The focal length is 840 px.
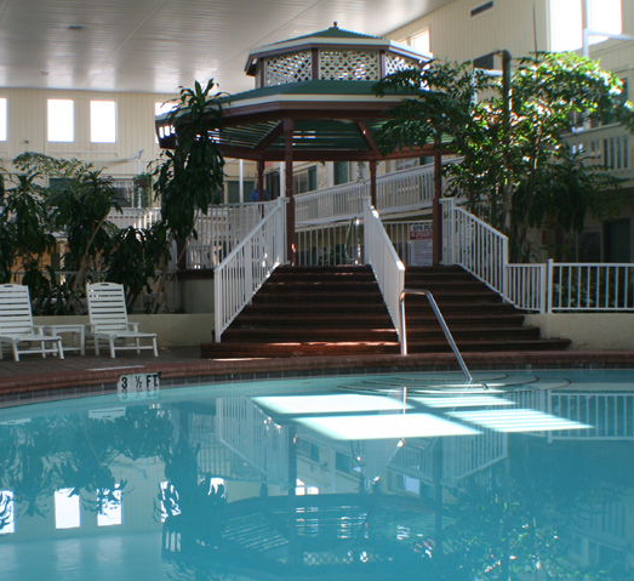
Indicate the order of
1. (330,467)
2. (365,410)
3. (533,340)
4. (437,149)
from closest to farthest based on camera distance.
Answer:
(330,467) < (365,410) < (533,340) < (437,149)

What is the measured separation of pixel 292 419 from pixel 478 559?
3.99 metres

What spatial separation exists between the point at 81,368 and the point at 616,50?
11978 millimetres

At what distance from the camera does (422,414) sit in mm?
7771

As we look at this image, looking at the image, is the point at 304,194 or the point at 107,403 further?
the point at 304,194

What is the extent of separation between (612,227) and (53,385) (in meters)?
11.7

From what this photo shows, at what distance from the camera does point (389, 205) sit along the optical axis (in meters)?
19.4

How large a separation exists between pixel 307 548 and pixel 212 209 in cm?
1149

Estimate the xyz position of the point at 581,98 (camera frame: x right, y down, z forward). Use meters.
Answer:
(4.29, -3.11, 13.73)

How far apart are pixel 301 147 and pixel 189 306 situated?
463cm

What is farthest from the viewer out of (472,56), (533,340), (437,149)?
(472,56)

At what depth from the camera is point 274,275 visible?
44.5 feet

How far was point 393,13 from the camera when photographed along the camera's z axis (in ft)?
71.7

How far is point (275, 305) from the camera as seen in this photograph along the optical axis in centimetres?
1279

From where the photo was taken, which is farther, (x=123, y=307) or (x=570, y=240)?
(x=570, y=240)

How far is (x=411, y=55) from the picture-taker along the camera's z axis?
1541 centimetres

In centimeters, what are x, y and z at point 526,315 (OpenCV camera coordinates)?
(319, 39, 1278)

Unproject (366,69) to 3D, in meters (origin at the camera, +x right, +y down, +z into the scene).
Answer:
(0.88, -3.93, 15.00)

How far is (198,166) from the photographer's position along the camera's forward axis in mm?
13626

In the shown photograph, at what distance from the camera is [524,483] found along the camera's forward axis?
5.21 meters

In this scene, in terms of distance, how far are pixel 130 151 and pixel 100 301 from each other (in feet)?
56.0

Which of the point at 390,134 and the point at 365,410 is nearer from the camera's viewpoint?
the point at 365,410

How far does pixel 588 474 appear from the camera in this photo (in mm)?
5408
